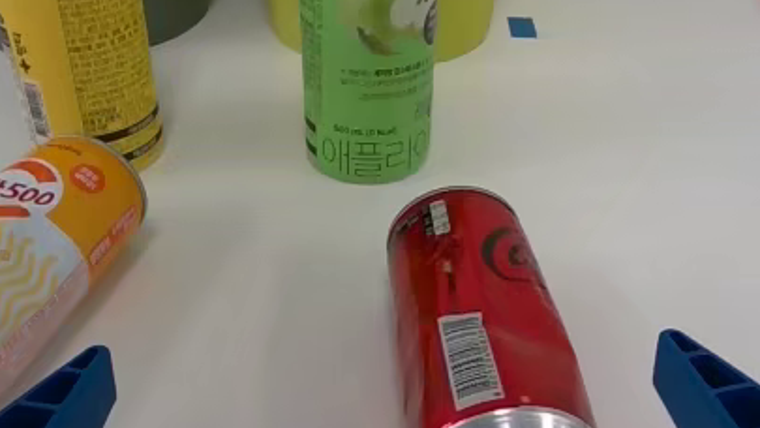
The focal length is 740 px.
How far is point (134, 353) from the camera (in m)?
0.266
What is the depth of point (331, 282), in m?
0.301
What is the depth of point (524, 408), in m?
0.180
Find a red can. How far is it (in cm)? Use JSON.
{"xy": [496, 404], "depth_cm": 18.1}
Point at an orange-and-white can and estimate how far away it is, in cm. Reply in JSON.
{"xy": [12, 263], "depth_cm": 23.9}
